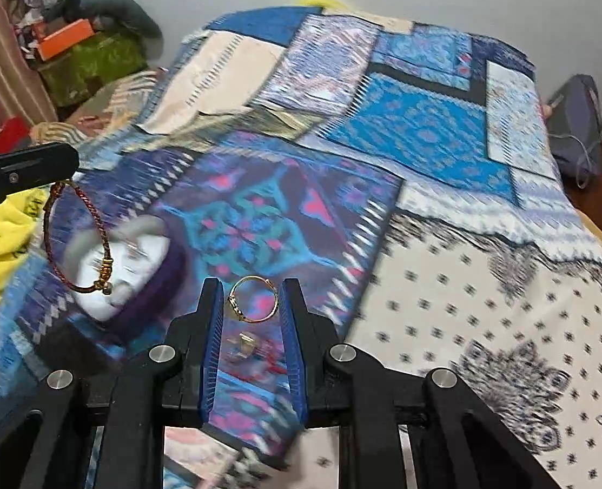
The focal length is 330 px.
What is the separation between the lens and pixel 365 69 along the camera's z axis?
52.8 cm

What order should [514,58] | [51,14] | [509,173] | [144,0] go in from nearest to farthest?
[509,173]
[514,58]
[51,14]
[144,0]

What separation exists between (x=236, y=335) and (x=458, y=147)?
0.390 m

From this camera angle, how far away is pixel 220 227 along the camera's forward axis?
0.873ft

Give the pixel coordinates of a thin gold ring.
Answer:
[253, 299]

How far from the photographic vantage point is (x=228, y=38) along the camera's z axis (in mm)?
578

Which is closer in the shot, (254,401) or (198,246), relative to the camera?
(254,401)

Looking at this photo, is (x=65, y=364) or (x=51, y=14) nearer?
(x=65, y=364)

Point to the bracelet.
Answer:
(77, 244)

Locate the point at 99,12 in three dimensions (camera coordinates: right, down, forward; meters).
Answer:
(-0.906, -1.081, 1.064)

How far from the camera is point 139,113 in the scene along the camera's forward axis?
21.19 inches

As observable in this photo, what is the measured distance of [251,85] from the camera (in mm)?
551

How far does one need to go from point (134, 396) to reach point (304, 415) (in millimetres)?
39

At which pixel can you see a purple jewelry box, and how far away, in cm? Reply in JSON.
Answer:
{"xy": [131, 277], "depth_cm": 21.6}

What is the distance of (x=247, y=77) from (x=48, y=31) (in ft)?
4.338

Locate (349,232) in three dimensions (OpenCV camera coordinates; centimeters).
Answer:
(3.7, -0.9, 25.0)

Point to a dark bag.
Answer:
(575,120)

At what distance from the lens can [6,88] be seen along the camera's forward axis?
1.097 meters

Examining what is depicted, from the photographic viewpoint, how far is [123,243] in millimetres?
237

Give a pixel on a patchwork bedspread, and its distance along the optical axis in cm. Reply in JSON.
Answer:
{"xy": [418, 132], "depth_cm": 45.2}

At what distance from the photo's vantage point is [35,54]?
41.73 inches

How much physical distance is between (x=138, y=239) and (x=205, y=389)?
0.639ft
